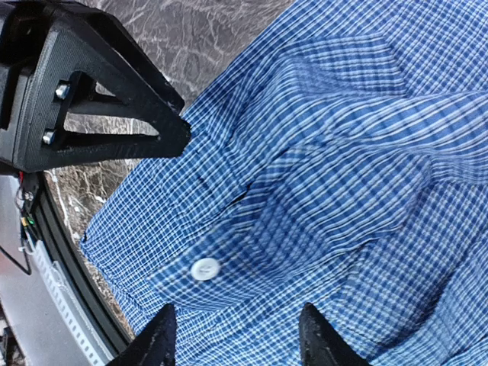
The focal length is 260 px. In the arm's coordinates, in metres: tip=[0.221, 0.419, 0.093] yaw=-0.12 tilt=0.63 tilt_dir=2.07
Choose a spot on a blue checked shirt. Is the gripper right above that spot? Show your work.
Blue checked shirt: pixel (329, 178)
Going straight down, the gripper lands at: (269, 283)
Gap right in the picture ≈ 0.032 m
Gap up in the picture ≈ 0.056 m
Picture right, in the arm's axes = (cos(yaw), sin(yaw)) = (cos(-0.12), sin(-0.12)) = (0.993, -0.120)
Picture up, in the arm's axes = (-sin(yaw), cos(yaw)) = (0.120, 0.993)
Move = gap right × picture right + gap up × picture up = 0.032 × (0.993, -0.120) + 0.056 × (0.120, 0.993) = (0.038, 0.052) m
Target = tip + move = (0.221, 0.419) + (0.038, 0.052) = (0.259, 0.471) m
Distance to move = √(0.038² + 0.052²) = 0.064 m
Lined up (within 0.02 m)? 0.064 ≥ 0.02, so no
